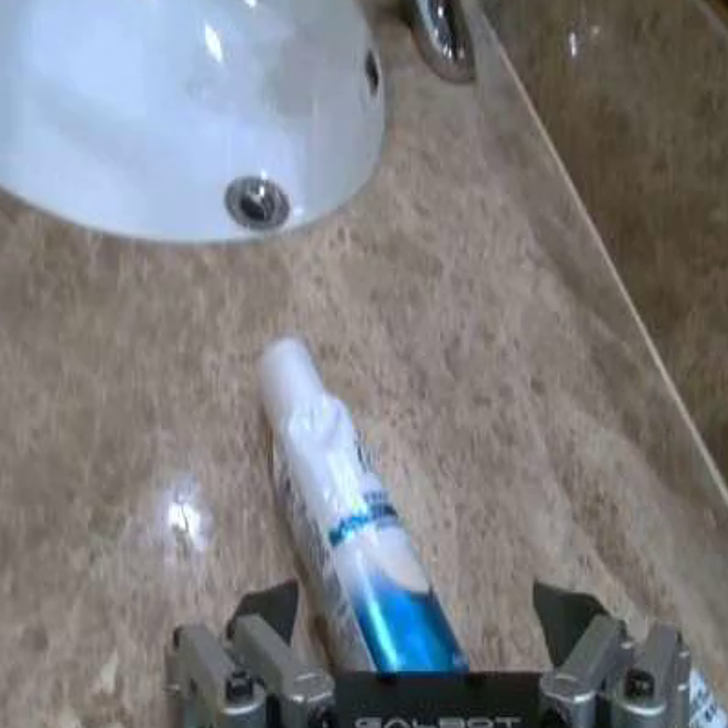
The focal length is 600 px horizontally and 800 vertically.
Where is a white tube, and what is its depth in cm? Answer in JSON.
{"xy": [343, 508], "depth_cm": 22.6}
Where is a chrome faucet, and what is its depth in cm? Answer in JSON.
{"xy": [428, 15], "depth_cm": 49.5}
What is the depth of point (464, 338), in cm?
34.2
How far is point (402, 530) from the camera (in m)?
0.229
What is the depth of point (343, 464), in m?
0.236
